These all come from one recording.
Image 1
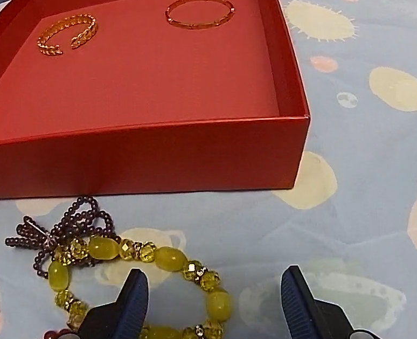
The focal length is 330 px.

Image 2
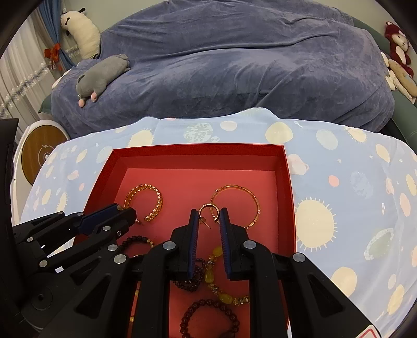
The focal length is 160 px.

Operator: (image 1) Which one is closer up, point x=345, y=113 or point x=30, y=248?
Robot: point x=30, y=248
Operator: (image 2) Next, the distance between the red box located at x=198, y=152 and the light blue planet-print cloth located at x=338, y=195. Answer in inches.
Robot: 7.9
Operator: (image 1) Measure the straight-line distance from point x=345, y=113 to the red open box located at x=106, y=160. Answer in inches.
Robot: 5.4
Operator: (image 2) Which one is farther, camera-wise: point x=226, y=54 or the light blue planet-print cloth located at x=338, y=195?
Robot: point x=226, y=54
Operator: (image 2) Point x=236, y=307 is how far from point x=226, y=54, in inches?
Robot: 35.6
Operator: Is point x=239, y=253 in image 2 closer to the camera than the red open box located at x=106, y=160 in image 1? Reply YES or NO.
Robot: YES.
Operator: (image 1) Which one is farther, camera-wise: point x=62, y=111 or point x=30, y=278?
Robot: point x=62, y=111
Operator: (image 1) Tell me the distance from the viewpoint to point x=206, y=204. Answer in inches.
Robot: 6.3
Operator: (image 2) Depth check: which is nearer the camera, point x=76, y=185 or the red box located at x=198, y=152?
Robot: red box located at x=198, y=152
